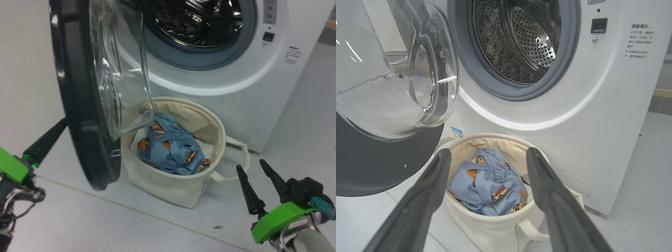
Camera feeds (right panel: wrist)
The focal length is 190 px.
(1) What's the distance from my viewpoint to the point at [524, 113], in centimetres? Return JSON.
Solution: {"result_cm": 52.3}
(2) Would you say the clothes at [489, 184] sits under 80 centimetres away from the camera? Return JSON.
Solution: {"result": true}
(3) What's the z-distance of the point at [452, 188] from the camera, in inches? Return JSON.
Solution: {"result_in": 16.0}
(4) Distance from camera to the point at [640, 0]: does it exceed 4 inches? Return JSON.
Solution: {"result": true}
